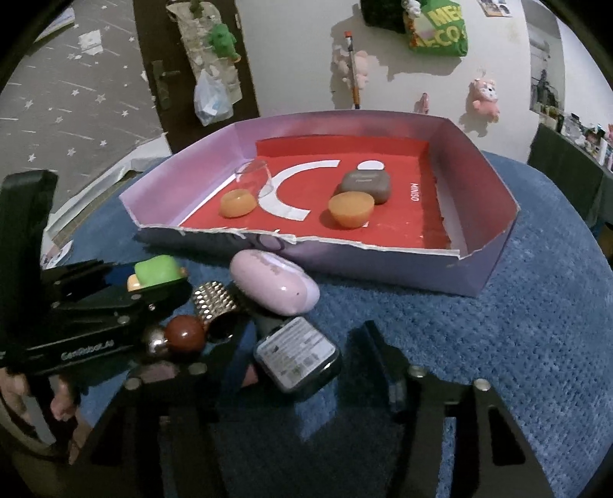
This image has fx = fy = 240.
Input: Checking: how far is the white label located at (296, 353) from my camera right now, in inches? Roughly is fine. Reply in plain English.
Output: From the viewpoint of this photo, the white label located at (296, 353) is 4 inches away.
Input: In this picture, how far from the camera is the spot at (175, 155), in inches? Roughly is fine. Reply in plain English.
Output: The z-distance from the camera to the spot at (175, 155) is 9 inches.
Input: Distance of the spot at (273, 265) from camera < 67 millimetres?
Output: no
